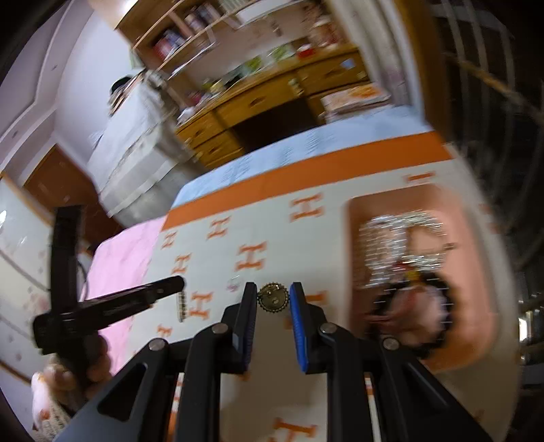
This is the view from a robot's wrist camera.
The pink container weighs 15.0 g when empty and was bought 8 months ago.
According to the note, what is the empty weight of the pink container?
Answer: The pink container weighs 15.0 g when empty.
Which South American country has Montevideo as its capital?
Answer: Uruguay
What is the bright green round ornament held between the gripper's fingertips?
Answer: It's gold-coloured, not bright green
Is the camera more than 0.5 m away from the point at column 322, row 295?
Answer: no
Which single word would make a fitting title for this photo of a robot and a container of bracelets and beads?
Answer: Jewellery
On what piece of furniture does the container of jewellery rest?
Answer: Table
